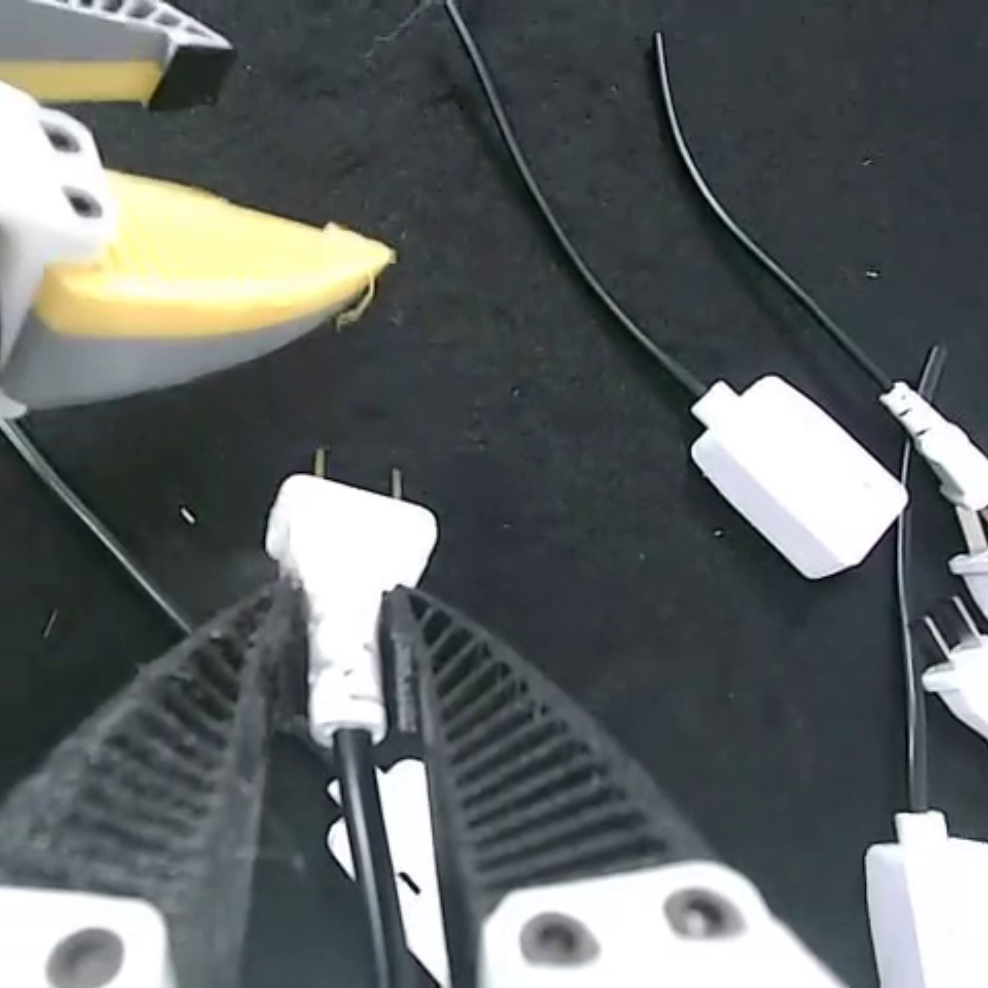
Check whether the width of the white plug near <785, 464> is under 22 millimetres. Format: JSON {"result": false}
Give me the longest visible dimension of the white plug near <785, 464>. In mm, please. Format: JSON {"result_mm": 56}
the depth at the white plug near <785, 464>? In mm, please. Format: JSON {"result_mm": 236}
